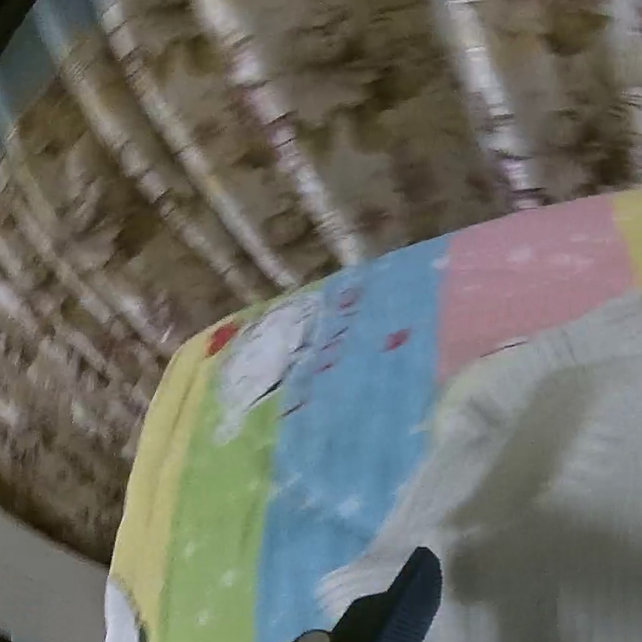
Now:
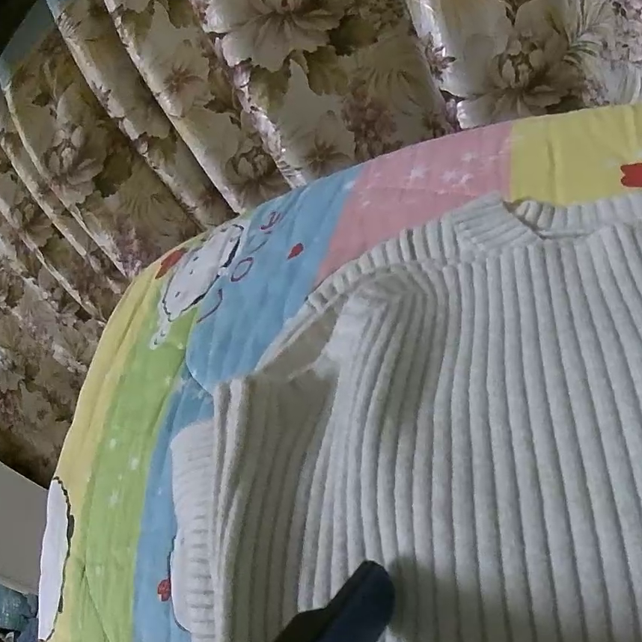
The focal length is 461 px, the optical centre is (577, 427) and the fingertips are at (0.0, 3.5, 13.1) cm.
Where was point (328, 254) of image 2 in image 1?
[443, 346]
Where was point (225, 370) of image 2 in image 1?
[340, 481]
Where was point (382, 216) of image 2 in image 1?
[500, 304]
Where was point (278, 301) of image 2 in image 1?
[392, 400]
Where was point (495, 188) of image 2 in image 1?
[626, 279]
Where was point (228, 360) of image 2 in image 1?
[340, 469]
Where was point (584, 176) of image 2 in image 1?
out of view
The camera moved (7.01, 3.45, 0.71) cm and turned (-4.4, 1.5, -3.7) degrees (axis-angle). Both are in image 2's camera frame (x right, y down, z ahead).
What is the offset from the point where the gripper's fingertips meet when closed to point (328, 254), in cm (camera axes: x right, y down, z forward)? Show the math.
In image 1: (443, 346)
Lens distortion: too large to triangulate
Depth ≈ 22.6 cm
Right of the camera ≈ -14.5 cm
Down from the camera ≈ -10.1 cm
Offset = (right, down, depth) − fingertips = (-14.5, -10.1, 22.6) − (0.0, 3.5, 13.1) = (-14.5, -13.6, 9.5) cm
Between the fingers? no
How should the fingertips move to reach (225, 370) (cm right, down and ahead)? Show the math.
In image 1: (340, 481)
Lens distortion: too large to triangulate
Depth ≈ 20.0 cm
Right of the camera ≈ -19.5 cm
Down from the camera ≈ -3.2 cm
Offset = (right, down, depth) − fingertips = (-19.5, -3.2, 20.0) − (0.0, 3.5, 13.1) = (-19.5, -6.7, 6.9) cm
Between the fingers? no
